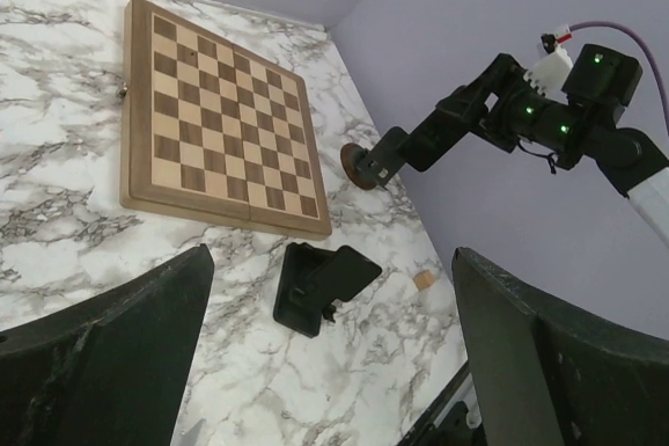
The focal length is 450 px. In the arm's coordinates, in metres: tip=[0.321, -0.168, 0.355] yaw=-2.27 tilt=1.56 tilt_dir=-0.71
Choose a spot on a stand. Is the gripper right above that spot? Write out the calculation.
Stand: at (317, 277)
Going straight down, the gripper lands at: (28, 428)
Gap right in the picture ≈ 0.213 m
Gap up in the picture ≈ 0.185 m
Picture right, in the arm's axes = (cos(yaw), sin(yaw)) = (cos(-2.27), sin(-2.27)) = (-0.644, -0.765)
Picture up, in the arm's axes = (-sin(yaw), cos(yaw)) = (0.765, -0.644)
Move = gap right × picture right + gap up × picture up = 0.213 × (-0.644, -0.765) + 0.185 × (0.765, -0.644) = (0.004, -0.282) m
Target = tip + move = (0.321, -0.168) + (0.004, -0.282) = (0.325, -0.450) m
Length of the move = √(0.004² + (-0.282)²) = 0.282 m
Lined up (within 0.02 m)? 0.282 ≥ 0.02, so no
